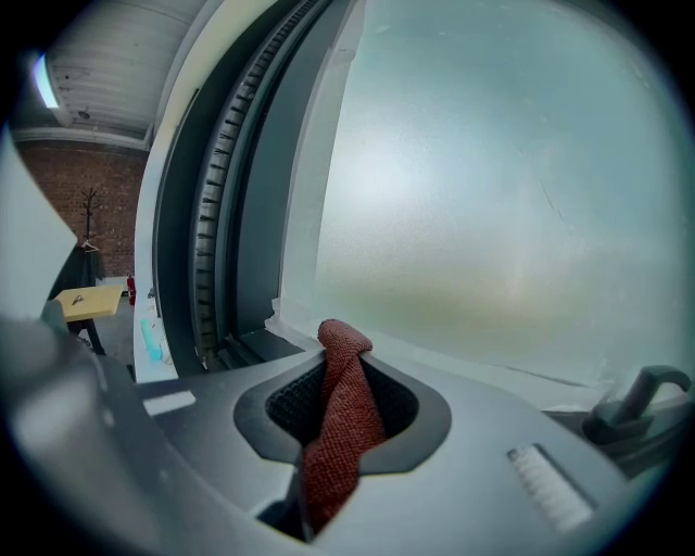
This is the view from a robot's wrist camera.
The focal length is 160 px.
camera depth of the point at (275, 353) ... 0.133 m
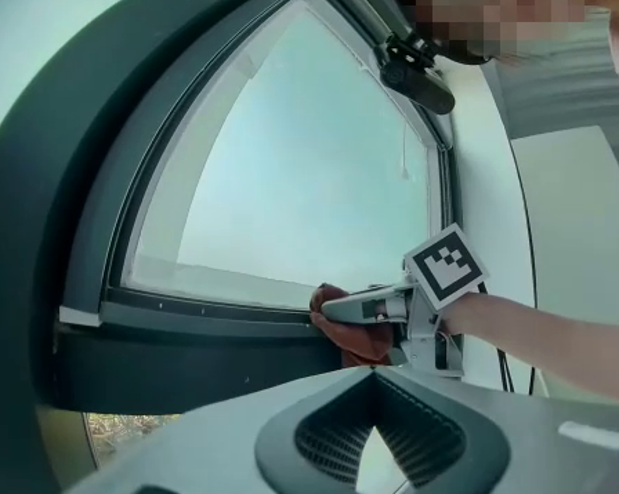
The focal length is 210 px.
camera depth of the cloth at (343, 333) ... 0.232 m
